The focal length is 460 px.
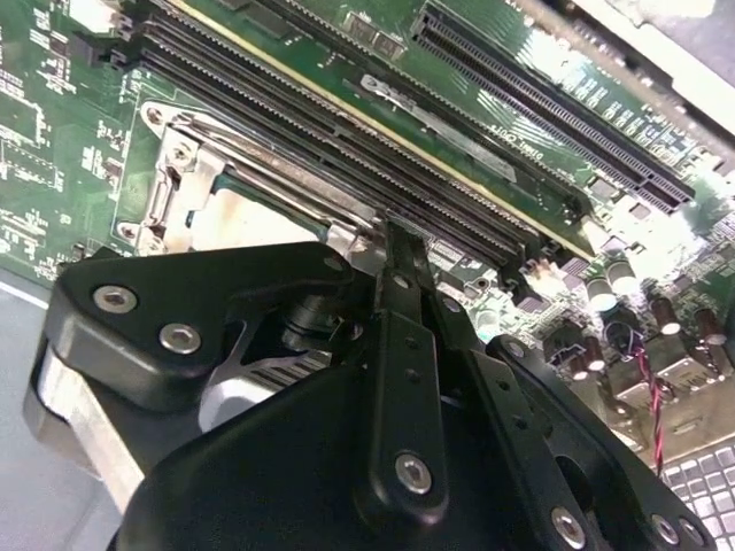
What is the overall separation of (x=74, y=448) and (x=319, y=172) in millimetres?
103

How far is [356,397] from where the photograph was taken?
0.081 metres

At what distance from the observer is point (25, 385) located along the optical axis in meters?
0.191

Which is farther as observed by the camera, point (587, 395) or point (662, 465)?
point (587, 395)

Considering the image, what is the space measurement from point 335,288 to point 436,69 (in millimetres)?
68

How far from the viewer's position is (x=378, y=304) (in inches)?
4.17

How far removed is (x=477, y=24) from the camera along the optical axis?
11.6 centimetres

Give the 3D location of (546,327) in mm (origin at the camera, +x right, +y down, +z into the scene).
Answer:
(72, 22, 181)

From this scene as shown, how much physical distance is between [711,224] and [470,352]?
10.1 centimetres

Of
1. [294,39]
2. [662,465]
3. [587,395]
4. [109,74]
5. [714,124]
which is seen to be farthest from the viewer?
[587,395]

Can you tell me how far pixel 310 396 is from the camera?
7.7 cm

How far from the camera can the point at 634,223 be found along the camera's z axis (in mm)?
146

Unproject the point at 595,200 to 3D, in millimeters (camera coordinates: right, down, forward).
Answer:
(73, -23, 143)

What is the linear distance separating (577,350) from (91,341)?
0.530 ft

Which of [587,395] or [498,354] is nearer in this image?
[498,354]

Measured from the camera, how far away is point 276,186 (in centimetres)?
15.5

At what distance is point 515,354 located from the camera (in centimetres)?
11.5

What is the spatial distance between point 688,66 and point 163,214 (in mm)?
161

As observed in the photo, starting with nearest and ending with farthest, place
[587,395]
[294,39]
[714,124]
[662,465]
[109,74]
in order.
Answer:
1. [714,124]
2. [294,39]
3. [109,74]
4. [662,465]
5. [587,395]

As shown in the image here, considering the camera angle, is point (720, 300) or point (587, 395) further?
point (587, 395)

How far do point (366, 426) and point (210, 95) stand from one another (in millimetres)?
115

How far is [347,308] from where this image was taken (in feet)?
0.371

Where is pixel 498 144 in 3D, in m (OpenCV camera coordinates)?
(0.040, -0.038, 0.135)
